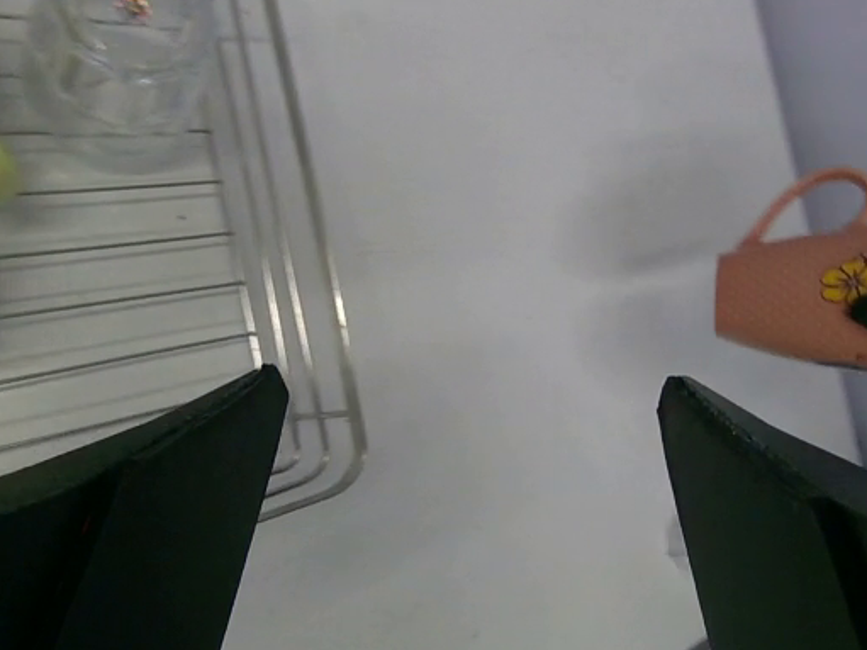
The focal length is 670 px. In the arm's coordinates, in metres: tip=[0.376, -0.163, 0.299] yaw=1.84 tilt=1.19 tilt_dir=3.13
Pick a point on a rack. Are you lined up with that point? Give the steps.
Rack: pixel (131, 291)
Spot straight below the gripper: (203, 422)
Offset right in the picture ≈ -0.045 m
Offset up in the picture ≈ 0.070 m
Picture right, in the arm's axes = (cos(yaw), sin(yaw)) = (cos(1.84), sin(1.84)) = (-0.266, 0.964)
Picture up, in the arm's axes = (-sin(yaw), cos(yaw)) = (-0.964, -0.266)
Move = offset right · picture right + offset up · picture up = -0.045 · (-0.266, 0.964) + 0.070 · (-0.964, -0.266) = (-0.056, -0.062) m
New position = tip + move = (0.376, -0.163) + (-0.056, -0.062) = (0.320, -0.225) m
Length of the move = √((-0.056)² + (-0.062)²) = 0.084 m
Lined up (within 0.02 m)? 0.084 ≥ 0.02, so no
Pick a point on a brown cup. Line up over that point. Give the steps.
Brown cup: pixel (788, 294)
Spot straight below the gripper: (203, 422)
Offset right in the picture ≈ 0.240 m
Offset up in the picture ≈ 0.069 m
Picture right, in the arm's axes = (cos(yaw), sin(yaw)) = (cos(1.84), sin(1.84)) = (-0.266, 0.964)
Picture up, in the arm's axes = (-sin(yaw), cos(yaw)) = (-0.964, -0.266)
Move = offset right · picture right + offset up · picture up = 0.240 · (-0.266, 0.964) + 0.069 · (-0.964, -0.266) = (-0.130, 0.213) m
New position = tip + move = (0.376, -0.163) + (-0.130, 0.213) = (0.246, 0.050) m
Length of the move = √((-0.130)² + 0.213²) = 0.250 m
Lined up already (within 0.02 m)? 0.250 ≥ 0.02, so no
